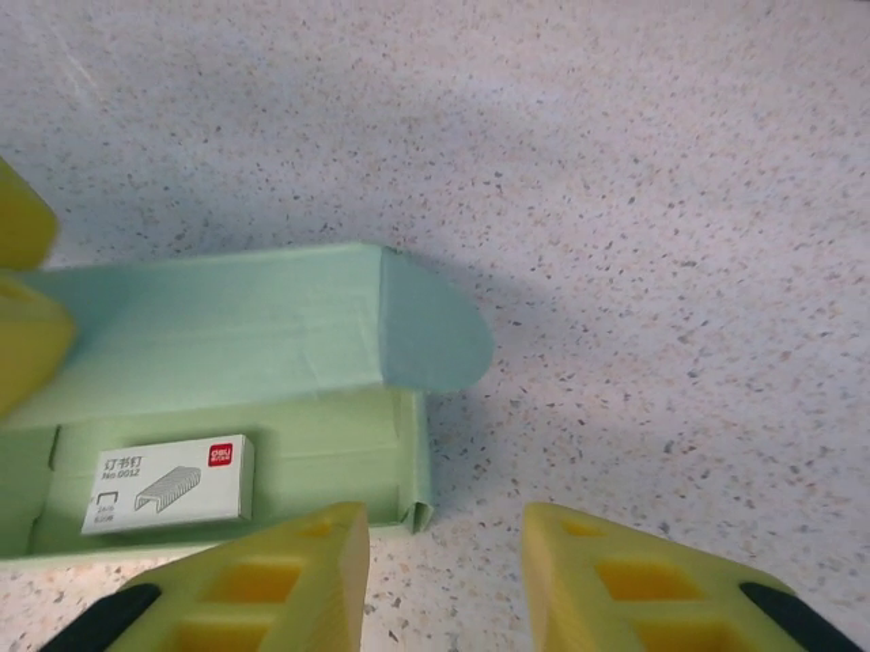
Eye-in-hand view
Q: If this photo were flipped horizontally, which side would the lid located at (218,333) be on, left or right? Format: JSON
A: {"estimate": "right"}
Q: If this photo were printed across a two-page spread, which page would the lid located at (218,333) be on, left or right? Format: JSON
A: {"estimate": "left"}
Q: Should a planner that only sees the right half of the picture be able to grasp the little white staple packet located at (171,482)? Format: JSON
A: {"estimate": "no"}
